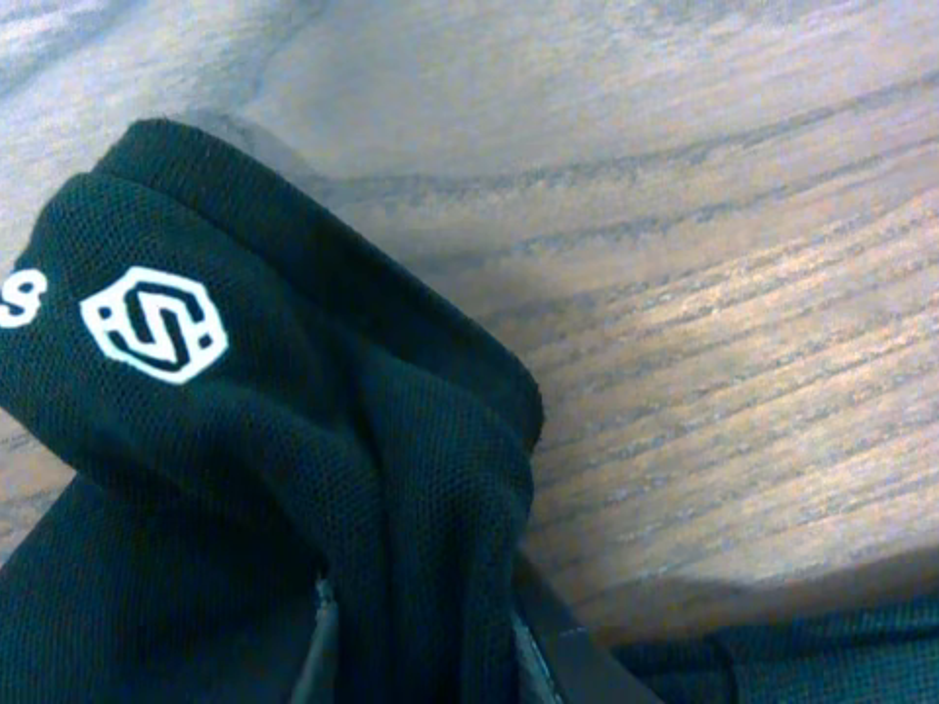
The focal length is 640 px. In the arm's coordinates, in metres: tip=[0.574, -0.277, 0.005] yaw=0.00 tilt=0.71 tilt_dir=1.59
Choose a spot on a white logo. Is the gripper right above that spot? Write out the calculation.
White logo: at (153, 321)
Spot straight below the gripper: (415, 576)
Gap right in the picture ≈ -0.042 m
Gap up in the picture ≈ 0.039 m
Picture right, in the arm's axes = (cos(yaw), sin(yaw)) = (cos(0.00), sin(0.00)) = (1.000, 0.000)
Picture up, in the arm's axes = (-sin(yaw), cos(yaw)) = (0.000, 1.000)
Move = gap right * picture right + gap up * picture up = -0.042 * (1.000, 0.000) + 0.039 * (0.000, 1.000) = (-0.042, 0.039) m
New position = tip + move = (0.574, -0.277) + (-0.042, 0.039) = (0.532, -0.238) m
Length of the move = sqrt((-0.042)^2 + 0.039^2) = 0.057 m
Lined up (within 0.02 m)? 0.057 >= 0.02, so no
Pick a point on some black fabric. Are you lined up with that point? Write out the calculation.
Black fabric: at (319, 460)
Spot straight below the gripper: (415, 576)
Gap right in the picture ≈ -0.015 m
Gap up in the picture ≈ 0.017 m
Picture right, in the arm's axes = (cos(yaw), sin(yaw)) = (cos(0.00), sin(0.00)) = (1.000, 0.000)
Picture up, in the arm's axes = (-sin(yaw), cos(yaw)) = (0.000, 1.000)
Move = gap right * picture right + gap up * picture up = -0.015 * (1.000, 0.000) + 0.017 * (0.000, 1.000) = (-0.015, 0.017) m
New position = tip + move = (0.574, -0.277) + (-0.015, 0.017) = (0.559, -0.260) m
Length of the move = sqrt((-0.015)^2 + 0.017^2) = 0.023 m
Lined up (within 0.02 m)? 0.023 >= 0.02, so no
